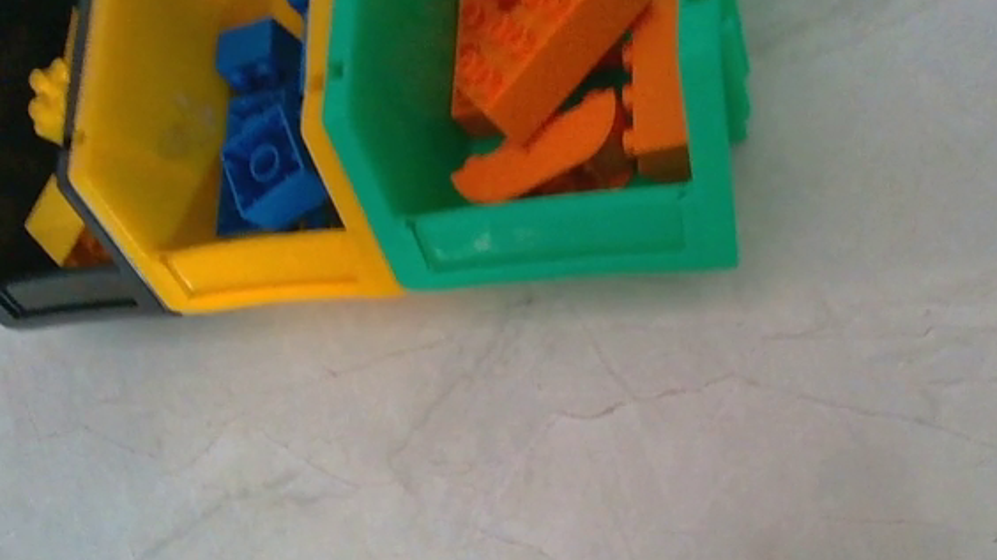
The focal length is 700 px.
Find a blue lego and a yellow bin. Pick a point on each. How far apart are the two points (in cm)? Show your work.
Blue lego: pixel (257, 53), depth ~ 29.4 cm
Yellow bin: pixel (147, 140), depth ~ 27.6 cm
Offset in the image plane ~ 5.6 cm
Depth offset = 29.4 - 27.6 = 1.8 cm
Straight-line distance = sqrt(offset in the image plane**2 + depth offset**2) = sqrt(5.6**2 + 1.8**2) = 5.9 cm
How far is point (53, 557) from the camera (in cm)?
35.7
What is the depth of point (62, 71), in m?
0.332
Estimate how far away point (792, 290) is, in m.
0.230
